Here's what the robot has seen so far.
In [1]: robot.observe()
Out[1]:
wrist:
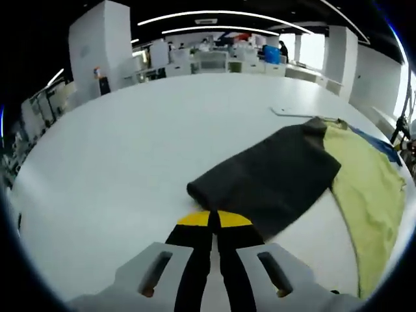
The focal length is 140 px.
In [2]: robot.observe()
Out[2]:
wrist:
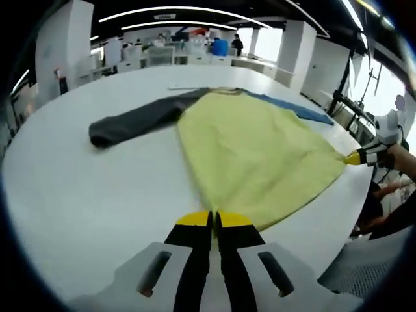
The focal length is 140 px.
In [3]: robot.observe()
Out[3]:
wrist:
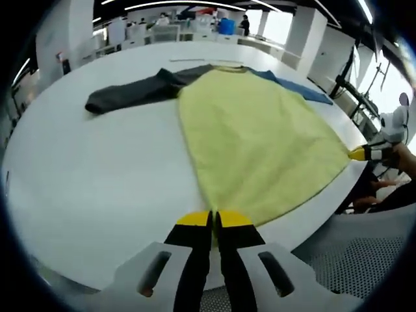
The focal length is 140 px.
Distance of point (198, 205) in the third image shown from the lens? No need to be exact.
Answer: 135 mm
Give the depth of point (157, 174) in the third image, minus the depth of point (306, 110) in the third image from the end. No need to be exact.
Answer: -196 mm
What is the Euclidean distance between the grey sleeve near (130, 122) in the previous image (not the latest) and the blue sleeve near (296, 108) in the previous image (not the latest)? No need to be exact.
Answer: 540 mm
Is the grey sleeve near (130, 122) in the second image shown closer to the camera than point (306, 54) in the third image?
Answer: yes
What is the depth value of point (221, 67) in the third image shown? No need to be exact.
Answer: 373 mm
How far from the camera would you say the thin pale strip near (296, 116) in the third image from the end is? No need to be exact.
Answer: 311 mm
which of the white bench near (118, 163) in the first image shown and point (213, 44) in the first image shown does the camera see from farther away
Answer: point (213, 44) in the first image shown
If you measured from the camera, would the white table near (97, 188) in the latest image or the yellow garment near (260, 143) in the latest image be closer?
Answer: the white table
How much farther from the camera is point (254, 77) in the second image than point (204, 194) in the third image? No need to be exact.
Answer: 604 mm
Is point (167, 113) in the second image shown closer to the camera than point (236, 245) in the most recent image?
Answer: no
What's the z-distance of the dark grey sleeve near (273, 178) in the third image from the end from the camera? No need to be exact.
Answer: 151 mm
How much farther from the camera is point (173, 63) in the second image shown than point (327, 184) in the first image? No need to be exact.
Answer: 1634 mm
